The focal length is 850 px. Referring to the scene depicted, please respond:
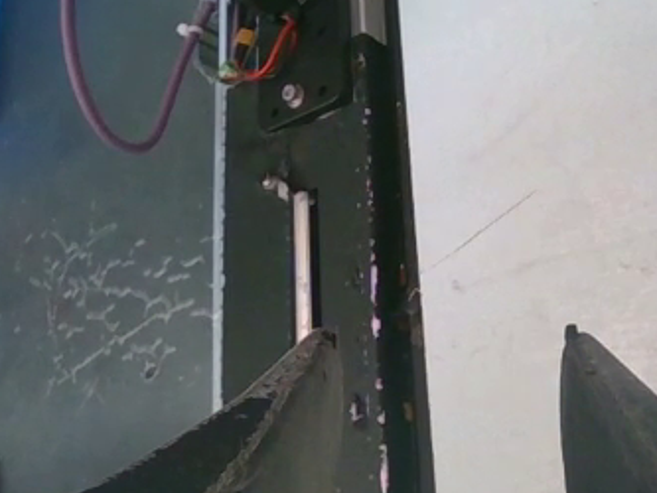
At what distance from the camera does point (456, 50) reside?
45.5cm

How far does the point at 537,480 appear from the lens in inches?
14.51

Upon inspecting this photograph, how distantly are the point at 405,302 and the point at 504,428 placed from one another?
0.093 metres

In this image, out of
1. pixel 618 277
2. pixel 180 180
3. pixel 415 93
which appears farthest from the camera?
pixel 180 180

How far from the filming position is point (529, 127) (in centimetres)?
41.1

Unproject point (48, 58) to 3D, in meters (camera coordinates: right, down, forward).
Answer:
(-0.232, -0.159, 0.760)

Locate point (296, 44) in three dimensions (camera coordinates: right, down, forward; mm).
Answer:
(-17, -124, 532)

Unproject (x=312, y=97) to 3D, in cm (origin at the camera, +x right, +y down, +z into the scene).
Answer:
(-0.8, -8.8, 51.2)

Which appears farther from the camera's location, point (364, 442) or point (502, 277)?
point (364, 442)

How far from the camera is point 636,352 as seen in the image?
1.142ft

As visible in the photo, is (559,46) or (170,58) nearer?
(559,46)

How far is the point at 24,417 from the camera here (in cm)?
66.3

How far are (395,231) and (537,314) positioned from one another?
0.109m

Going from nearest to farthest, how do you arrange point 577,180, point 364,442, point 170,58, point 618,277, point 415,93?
point 618,277 → point 577,180 → point 364,442 → point 415,93 → point 170,58

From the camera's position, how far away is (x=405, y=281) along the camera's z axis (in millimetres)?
454

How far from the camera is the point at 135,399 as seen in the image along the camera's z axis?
57.5 cm

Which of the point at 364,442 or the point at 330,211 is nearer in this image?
the point at 364,442

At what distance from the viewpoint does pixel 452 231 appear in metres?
0.430

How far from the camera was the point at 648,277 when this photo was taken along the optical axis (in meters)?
0.351

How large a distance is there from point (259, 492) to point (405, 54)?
422 millimetres

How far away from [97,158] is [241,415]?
0.597m

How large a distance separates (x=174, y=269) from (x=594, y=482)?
19.24 inches

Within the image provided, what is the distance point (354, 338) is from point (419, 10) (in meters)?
0.188
